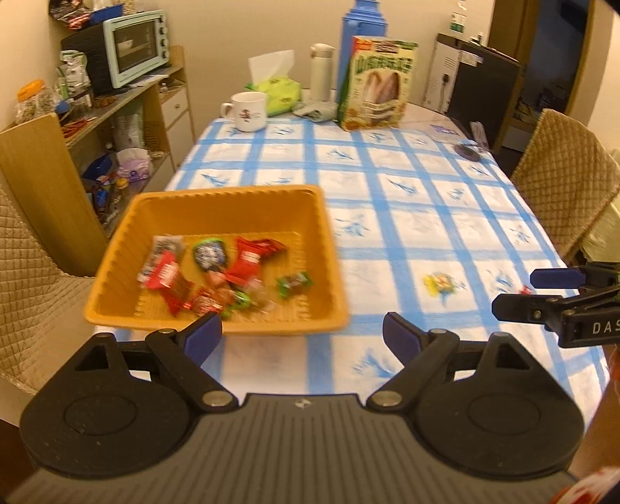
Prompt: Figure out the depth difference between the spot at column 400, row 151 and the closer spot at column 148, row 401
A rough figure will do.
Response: 566 mm

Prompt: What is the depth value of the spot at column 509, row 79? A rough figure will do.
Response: 812 mm

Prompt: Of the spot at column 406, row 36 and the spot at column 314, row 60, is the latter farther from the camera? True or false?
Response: false

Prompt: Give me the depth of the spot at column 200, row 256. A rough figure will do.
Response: 355 mm

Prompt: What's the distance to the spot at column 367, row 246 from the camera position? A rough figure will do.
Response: 405 mm

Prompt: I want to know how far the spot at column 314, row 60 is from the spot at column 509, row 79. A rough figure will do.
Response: 835 mm

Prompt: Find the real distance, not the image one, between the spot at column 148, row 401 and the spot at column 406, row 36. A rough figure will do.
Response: 1470 mm

